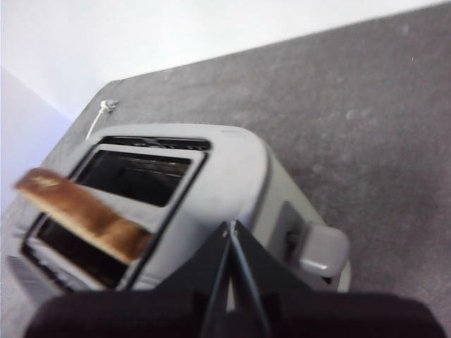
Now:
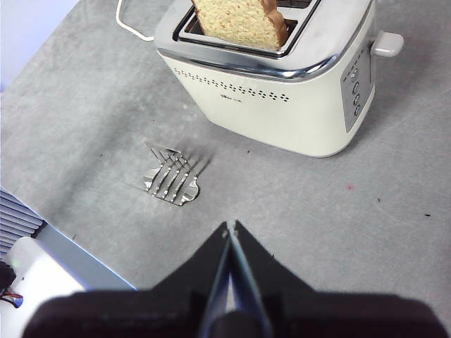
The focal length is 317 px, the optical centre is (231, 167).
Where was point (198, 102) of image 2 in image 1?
hidden
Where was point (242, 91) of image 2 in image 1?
hidden
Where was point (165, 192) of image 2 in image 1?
out of view
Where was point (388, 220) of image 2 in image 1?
out of view
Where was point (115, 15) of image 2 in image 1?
hidden
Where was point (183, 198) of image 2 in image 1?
out of view
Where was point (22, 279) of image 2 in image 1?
out of view
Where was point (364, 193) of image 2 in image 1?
out of view
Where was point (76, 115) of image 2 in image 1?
hidden
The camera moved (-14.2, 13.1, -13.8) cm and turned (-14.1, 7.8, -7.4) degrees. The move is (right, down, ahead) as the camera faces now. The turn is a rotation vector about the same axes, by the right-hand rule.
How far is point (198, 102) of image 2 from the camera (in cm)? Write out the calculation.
Same point in image 1: hidden, so can't triangulate
Depth by eye ≈ 47.7 cm
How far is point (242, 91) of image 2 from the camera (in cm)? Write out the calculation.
Same point in image 1: hidden, so can't triangulate
Depth by eye ≈ 36.6 cm
